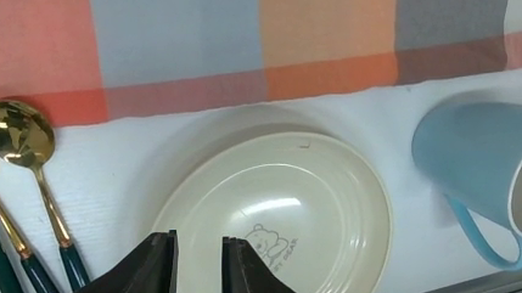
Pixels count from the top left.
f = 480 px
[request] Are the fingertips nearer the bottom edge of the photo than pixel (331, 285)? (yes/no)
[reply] No
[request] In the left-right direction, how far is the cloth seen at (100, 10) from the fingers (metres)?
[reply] 0.061 metres to the left
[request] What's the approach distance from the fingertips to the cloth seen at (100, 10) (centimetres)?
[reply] 16.9 centimetres
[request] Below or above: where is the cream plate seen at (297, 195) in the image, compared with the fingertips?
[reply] Above
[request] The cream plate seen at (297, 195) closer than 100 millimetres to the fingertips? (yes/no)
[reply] No
